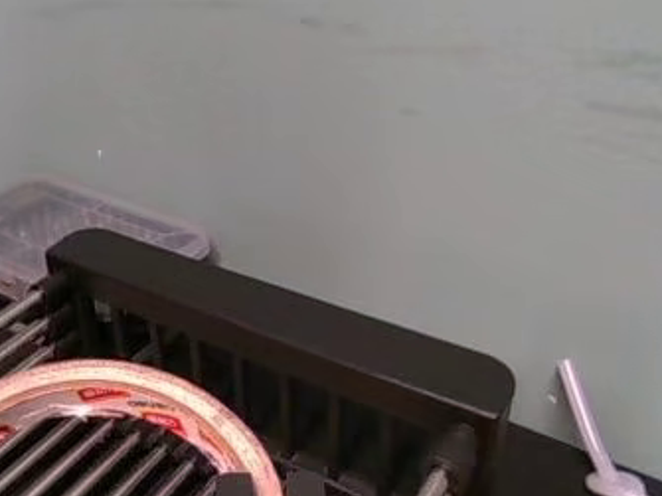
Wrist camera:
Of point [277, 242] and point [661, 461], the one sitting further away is point [277, 242].
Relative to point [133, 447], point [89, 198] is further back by 5 inches.
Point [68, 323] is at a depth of 14 inches.
